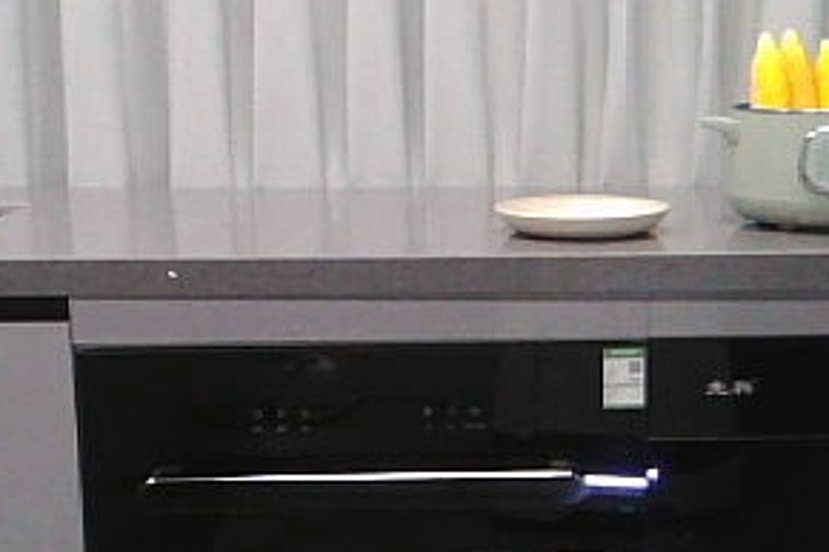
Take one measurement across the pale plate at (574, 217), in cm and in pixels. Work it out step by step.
Actual size ≈ 17.0 cm
Edges: (504, 217), (661, 217)
Size in the image = 661 - 504 = 157 px
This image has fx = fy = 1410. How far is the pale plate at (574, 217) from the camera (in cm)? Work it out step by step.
Depth = focal length * actual size / size in the image = 1410 * 17.0 / 157 = 152.7 cm
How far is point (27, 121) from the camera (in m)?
2.047
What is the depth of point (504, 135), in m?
2.058
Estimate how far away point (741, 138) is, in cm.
158.9
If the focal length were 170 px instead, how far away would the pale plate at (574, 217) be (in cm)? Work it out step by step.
Depth = focal length * actual size / size in the image = 170 * 17.0 / 157 = 18.4 cm
